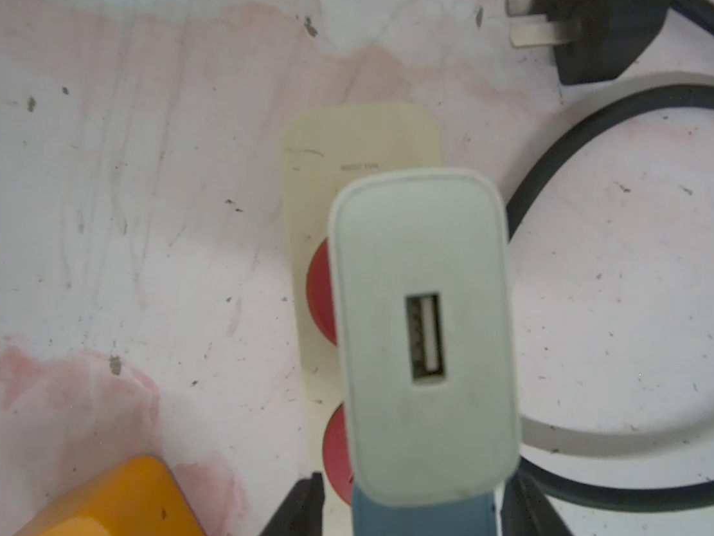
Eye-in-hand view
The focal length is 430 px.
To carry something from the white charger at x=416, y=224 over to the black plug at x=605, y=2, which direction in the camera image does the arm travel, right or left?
right
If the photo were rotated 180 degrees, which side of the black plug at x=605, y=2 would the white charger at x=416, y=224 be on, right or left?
right
